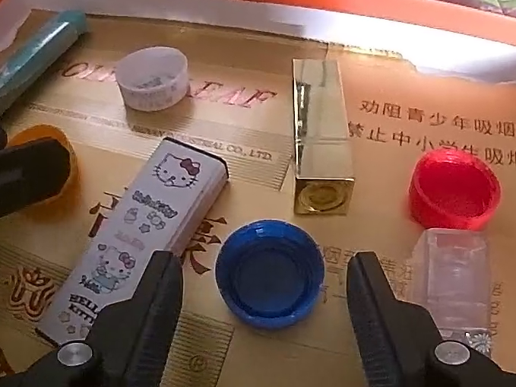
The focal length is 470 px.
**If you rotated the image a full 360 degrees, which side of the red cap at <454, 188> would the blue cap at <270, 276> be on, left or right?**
left

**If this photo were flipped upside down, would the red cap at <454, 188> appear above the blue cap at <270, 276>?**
no

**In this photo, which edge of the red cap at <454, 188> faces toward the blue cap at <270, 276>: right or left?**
left

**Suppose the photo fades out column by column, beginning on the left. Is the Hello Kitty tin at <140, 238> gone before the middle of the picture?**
yes

